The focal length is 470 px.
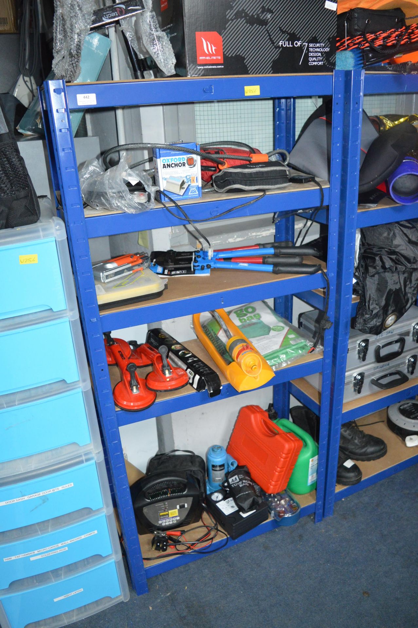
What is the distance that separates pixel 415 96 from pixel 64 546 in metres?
2.36

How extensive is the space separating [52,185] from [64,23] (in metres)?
0.52

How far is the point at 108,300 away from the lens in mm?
1323

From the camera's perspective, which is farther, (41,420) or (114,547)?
(114,547)

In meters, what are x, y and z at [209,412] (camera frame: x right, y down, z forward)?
(0.00, 0.43, 2.07)

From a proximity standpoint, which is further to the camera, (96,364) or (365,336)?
(365,336)

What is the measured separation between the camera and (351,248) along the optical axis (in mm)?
1565

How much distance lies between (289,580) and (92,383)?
1.02 metres

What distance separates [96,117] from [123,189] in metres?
0.75

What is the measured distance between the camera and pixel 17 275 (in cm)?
119

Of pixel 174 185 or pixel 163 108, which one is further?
pixel 163 108

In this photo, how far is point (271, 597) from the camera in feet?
5.48

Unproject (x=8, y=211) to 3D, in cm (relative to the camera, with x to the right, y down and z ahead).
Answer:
(-50, -26, 117)

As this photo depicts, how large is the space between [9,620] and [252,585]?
0.83m

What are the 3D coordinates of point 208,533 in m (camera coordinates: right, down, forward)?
(0.00, 0.87, 1.85)

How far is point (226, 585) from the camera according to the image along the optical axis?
5.66ft

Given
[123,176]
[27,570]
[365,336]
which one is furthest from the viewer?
[365,336]

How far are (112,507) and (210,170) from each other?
1145 mm

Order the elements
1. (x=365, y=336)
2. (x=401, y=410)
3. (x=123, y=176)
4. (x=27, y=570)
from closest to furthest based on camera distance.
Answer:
1. (x=123, y=176)
2. (x=27, y=570)
3. (x=365, y=336)
4. (x=401, y=410)

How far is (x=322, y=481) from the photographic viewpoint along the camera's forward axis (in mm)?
1916

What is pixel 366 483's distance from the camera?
2.09 m

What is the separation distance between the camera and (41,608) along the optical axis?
1576 mm

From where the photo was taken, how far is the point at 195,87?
1.20 metres
